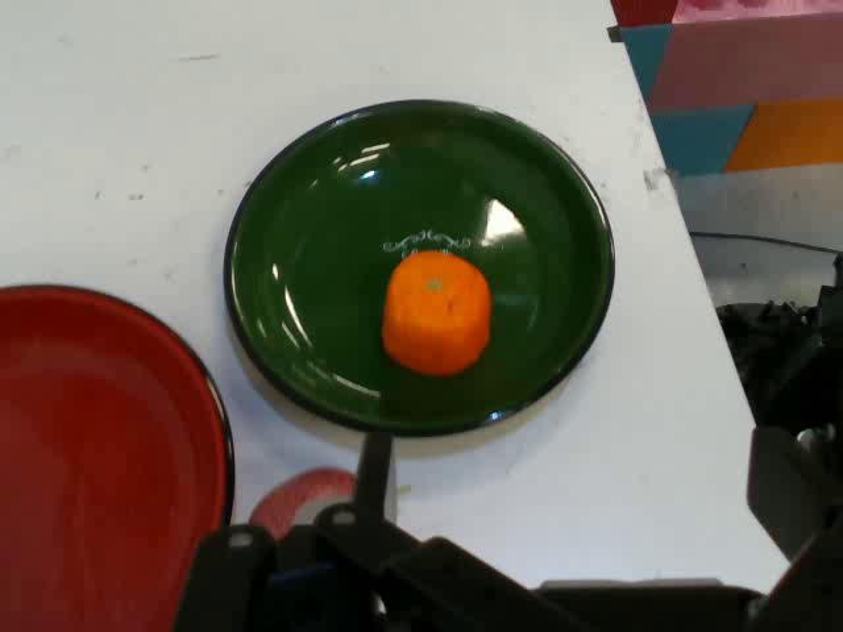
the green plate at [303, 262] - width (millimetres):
219
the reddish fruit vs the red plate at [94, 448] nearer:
reddish fruit
